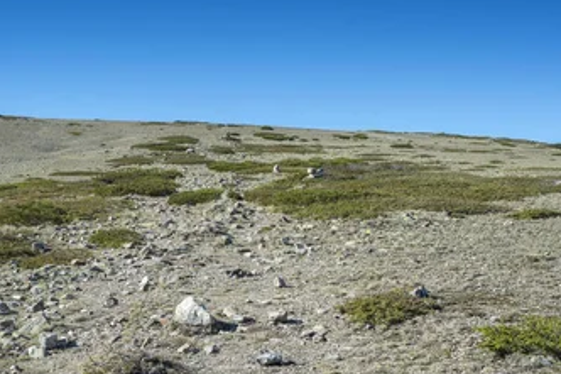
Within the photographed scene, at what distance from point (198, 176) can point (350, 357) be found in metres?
30.3

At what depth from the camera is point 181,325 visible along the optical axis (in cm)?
982

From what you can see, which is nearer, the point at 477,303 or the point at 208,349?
the point at 208,349

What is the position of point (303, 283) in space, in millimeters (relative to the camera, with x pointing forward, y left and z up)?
(12940, -502, -2185)

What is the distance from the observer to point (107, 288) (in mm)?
12712

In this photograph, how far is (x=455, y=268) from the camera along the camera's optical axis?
13526mm

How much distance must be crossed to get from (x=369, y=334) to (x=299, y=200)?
14.9 metres

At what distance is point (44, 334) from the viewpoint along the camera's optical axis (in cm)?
933

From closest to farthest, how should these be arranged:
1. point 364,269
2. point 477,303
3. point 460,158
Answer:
point 477,303
point 364,269
point 460,158

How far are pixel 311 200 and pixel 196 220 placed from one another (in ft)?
16.6

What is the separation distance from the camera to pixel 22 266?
14.7 m

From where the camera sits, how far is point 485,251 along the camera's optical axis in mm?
15371

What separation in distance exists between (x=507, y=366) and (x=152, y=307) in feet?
21.1

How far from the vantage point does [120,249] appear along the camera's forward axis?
55.6 feet

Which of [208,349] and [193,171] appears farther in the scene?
[193,171]

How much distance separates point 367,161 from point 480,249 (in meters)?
29.2

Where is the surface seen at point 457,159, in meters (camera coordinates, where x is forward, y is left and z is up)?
(53.62, -15.64, 2.29)

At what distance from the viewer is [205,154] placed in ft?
182

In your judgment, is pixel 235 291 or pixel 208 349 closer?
pixel 208 349

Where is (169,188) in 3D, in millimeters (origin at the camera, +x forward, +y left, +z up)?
(30606, 5993, -101)

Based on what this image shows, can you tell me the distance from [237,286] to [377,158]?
39.5 m

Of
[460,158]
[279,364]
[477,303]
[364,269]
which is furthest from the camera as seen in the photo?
[460,158]

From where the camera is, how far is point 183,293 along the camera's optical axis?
39.6ft
